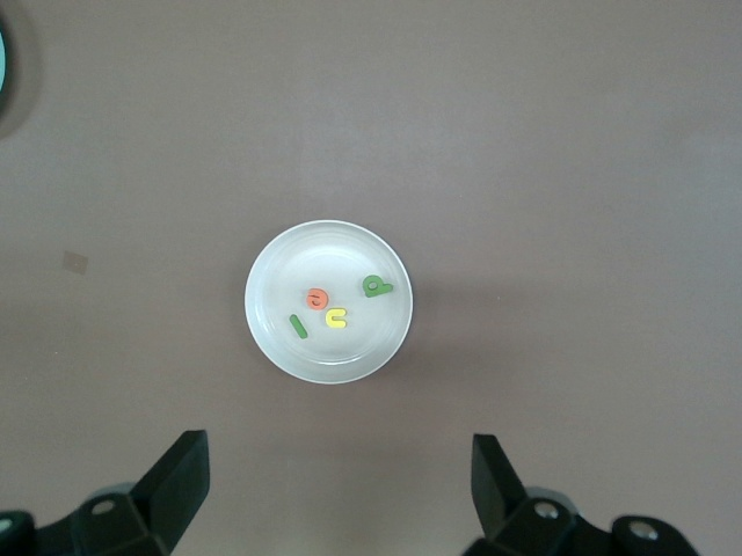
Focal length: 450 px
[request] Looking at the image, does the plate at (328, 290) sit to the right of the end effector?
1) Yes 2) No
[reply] 2)
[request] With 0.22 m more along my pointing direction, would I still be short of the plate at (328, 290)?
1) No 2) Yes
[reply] 2)
